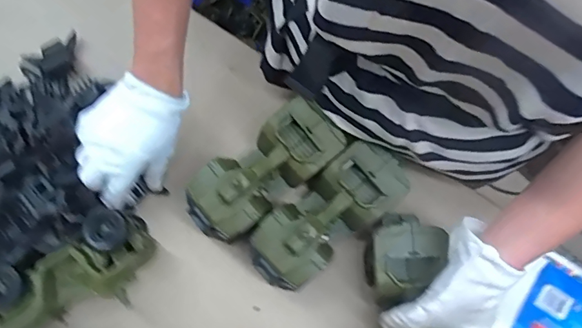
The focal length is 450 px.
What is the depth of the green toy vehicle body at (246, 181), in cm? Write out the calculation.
Edges: (196, 225), (326, 116)
Real span ~ 18.9 cm
Apparent span = sqrt((326 - 196)**2 + (225 - 116)**2) = 170 px
Depth = focal length * real span / apparent span = 450 * 18.9 / 170 = 50.0 cm
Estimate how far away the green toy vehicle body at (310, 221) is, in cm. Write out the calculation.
Edges: (261, 274), (396, 158)
Real span ~ 19.6 cm
Apparent span = sqrt((396 - 261)**2 + (274 - 158)**2) = 178 px
Depth = focal length * real span / apparent span = 450 * 19.6 / 178 = 49.6 cm
